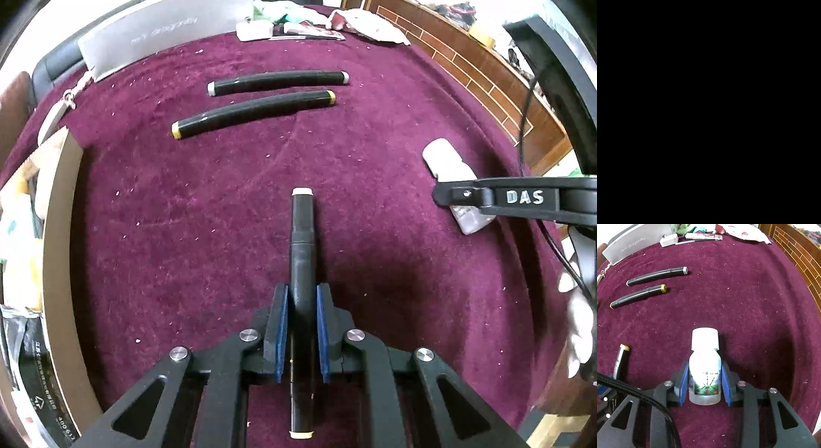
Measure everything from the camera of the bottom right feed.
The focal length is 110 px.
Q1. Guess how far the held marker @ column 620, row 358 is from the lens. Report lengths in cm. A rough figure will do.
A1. 12 cm.

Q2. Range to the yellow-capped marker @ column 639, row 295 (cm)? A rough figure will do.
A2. The camera is 15 cm from the yellow-capped marker @ column 639, row 295.

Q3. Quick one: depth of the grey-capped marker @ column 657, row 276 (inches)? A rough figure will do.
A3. Approximately 6 in.

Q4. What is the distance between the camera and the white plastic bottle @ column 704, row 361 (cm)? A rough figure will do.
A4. I'd estimate 10 cm.

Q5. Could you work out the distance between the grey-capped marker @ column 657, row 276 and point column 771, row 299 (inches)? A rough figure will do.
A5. About 8 in apart.

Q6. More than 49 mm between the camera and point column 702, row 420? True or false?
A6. True

